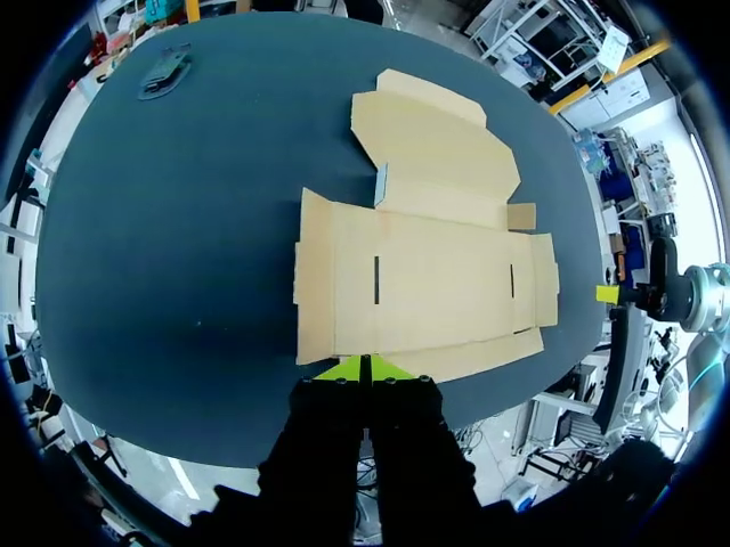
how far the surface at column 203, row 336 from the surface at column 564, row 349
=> 532 mm
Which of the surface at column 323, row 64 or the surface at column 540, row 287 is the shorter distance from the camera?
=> The surface at column 323, row 64
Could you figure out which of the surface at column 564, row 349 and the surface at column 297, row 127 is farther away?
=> The surface at column 564, row 349
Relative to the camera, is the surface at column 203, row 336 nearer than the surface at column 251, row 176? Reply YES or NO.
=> YES
